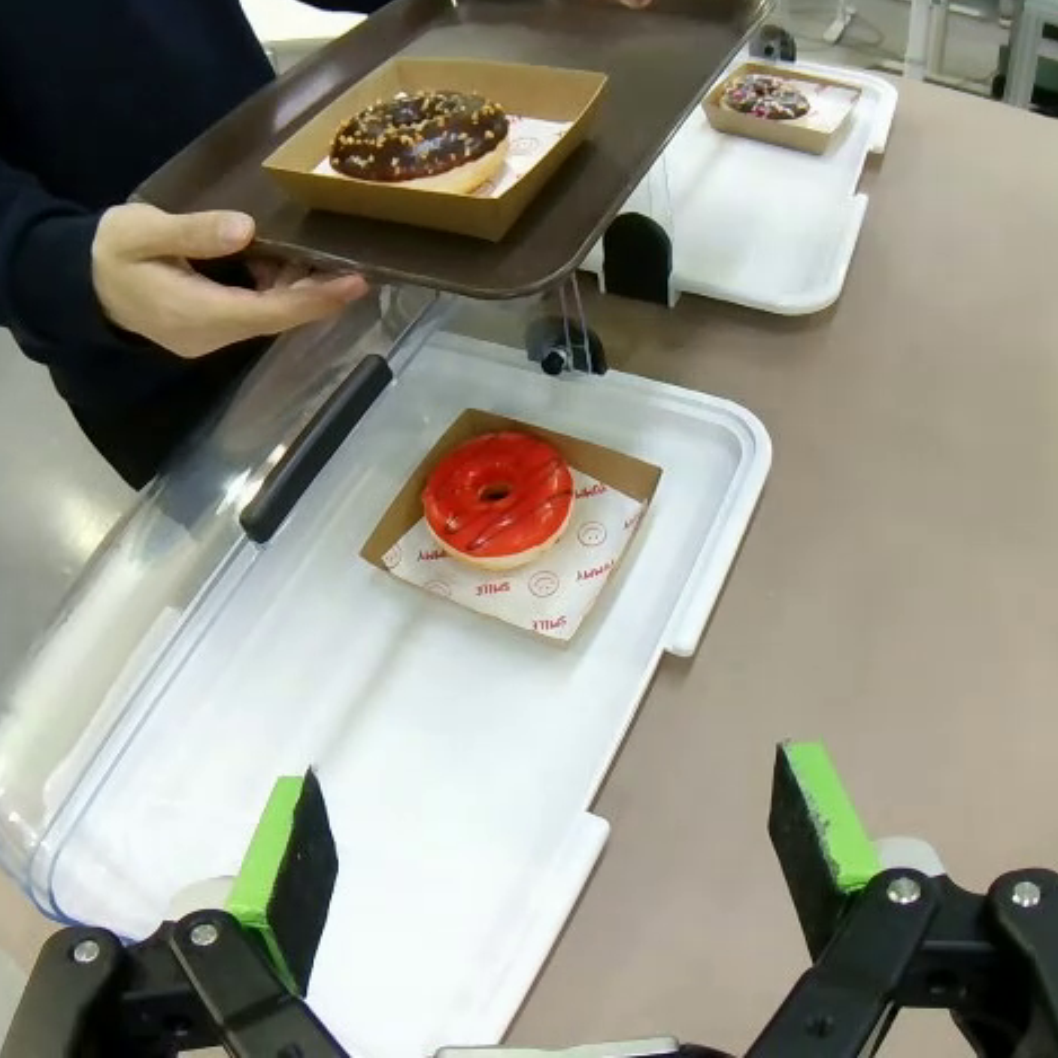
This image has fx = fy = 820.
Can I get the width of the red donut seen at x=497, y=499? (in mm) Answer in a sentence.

The estimated width of the red donut seen at x=497, y=499 is 89 mm.

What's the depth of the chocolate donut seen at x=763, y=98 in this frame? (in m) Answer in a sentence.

The distance between the lens and the chocolate donut seen at x=763, y=98 is 0.728 m.

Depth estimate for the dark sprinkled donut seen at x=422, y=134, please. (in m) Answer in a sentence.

The distance from the camera to the dark sprinkled donut seen at x=422, y=134 is 0.374 m.

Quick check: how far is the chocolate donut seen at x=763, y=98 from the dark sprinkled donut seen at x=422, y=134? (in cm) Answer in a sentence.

The distance from the chocolate donut seen at x=763, y=98 to the dark sprinkled donut seen at x=422, y=134 is 51.7 cm.

